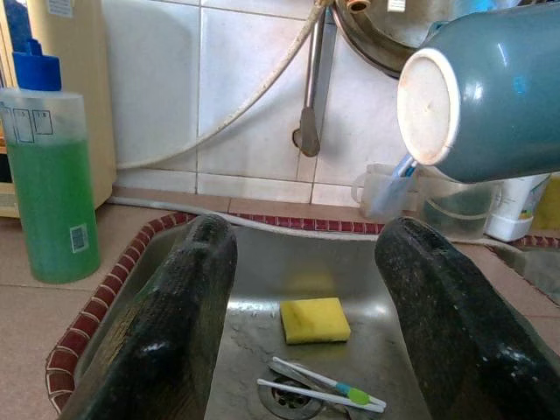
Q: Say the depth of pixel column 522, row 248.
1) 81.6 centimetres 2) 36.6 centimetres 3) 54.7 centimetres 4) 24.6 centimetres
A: 3)
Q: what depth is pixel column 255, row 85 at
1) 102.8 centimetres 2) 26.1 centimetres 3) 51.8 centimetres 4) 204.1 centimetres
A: 3)
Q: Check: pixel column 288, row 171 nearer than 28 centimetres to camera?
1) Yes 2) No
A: 2)
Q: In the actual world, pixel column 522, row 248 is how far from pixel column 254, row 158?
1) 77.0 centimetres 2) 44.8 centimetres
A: 2)
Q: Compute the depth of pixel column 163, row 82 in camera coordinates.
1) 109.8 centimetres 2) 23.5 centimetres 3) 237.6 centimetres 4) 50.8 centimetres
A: 4)
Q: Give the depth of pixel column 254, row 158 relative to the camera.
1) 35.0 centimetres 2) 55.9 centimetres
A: 2)
